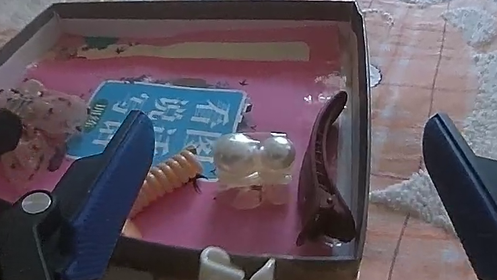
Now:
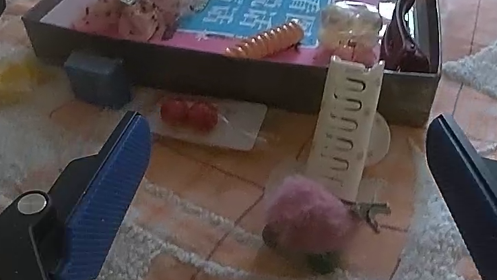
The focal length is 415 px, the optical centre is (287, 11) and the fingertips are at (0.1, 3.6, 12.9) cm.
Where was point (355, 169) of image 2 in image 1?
out of view
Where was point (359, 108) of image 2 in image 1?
out of view
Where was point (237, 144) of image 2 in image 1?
out of view
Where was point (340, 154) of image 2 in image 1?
out of view
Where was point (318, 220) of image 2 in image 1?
out of view
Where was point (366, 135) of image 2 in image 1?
out of view
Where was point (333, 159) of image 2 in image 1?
out of view
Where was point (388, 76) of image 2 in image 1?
[287, 263]
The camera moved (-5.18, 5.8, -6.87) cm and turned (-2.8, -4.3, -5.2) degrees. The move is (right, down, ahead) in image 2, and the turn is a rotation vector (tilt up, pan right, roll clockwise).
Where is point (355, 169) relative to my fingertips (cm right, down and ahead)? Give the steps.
Match in image 1: out of view, so can't triangulate
Depth by eye ≈ 18.1 cm
Right of the camera ≈ 3.1 cm
Down from the camera ≈ 7.3 cm
From the fingertips = (right, down, depth) - fingertips = (3.1, 7.3, 18.1) - (0.1, 3.6, 12.9) = (3.0, 3.7, 5.2) cm
Is that point where the fingertips would close? no
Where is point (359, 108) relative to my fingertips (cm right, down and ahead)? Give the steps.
Match in image 1: out of view, so can't triangulate
Depth by eye ≈ 19.2 cm
Right of the camera ≈ 3.5 cm
Down from the camera ≈ 4.6 cm
From the fingertips = (right, down, depth) - fingertips = (3.5, 4.6, 19.2) - (0.1, 3.6, 12.9) = (3.4, 1.0, 6.3) cm
Is that point where the fingertips would close? no
